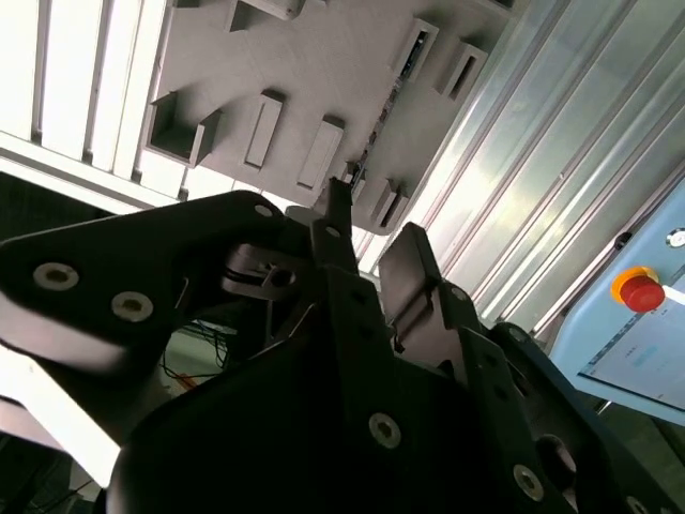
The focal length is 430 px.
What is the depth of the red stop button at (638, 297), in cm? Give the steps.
Physical size ≈ 2.7 cm
Endpoints: (628, 307), (654, 282)
Size in the image = √((654 − 628)² + (307 − 282)²) = 36 px
Distance = focal length × physical size ÷ size in the image = 430 × 2.7 ÷ 36 = 32.2 cm
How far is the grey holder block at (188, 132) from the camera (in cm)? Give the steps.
Physical size ≈ 4.9 cm
Endpoints: (147, 115), (213, 142)
Size in the image = √((213 − 147)² + (142 − 115)²) = 71 px
Distance = focal length × physical size ÷ size in the image = 430 × 4.9 ÷ 71 = 29.7 cm
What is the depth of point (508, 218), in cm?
36.0
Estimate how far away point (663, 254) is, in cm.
33.6
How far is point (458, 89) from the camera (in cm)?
28.2
